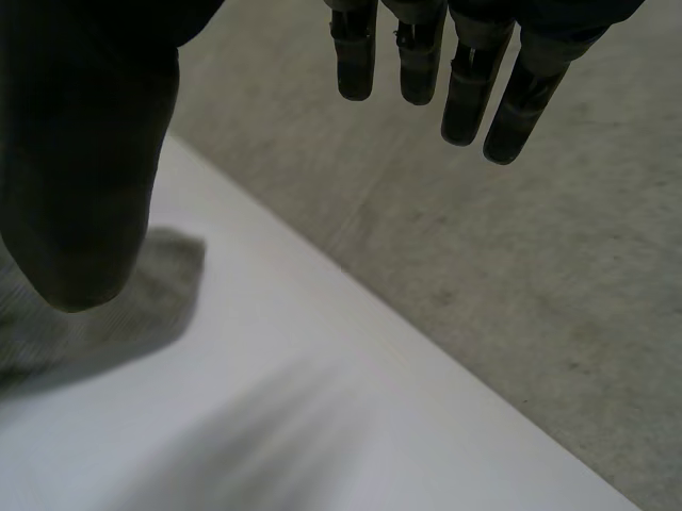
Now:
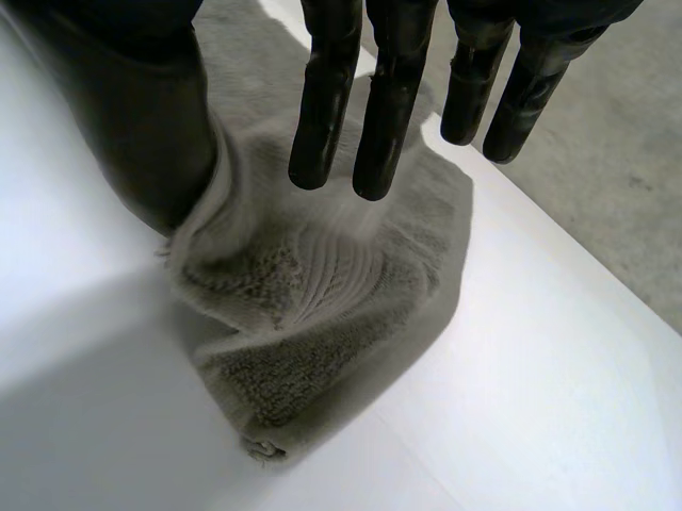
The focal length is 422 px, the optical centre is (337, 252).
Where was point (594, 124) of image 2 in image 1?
[527, 315]
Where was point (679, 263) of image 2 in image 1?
[631, 443]
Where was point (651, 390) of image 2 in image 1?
out of view
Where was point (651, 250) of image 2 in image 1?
[603, 430]
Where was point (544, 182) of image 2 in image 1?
[493, 367]
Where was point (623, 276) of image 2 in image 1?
[584, 456]
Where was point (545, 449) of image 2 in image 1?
out of view
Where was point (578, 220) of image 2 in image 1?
[530, 402]
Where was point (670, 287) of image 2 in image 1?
[630, 467]
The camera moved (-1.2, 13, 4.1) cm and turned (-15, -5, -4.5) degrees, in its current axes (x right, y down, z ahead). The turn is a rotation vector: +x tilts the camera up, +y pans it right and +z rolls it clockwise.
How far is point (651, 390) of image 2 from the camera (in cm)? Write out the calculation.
Same point in image 1: out of view, so can't triangulate
Depth: about 48.4 cm
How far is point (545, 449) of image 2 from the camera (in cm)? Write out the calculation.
Same point in image 1: out of view, so can't triangulate
Depth: about 37.5 cm
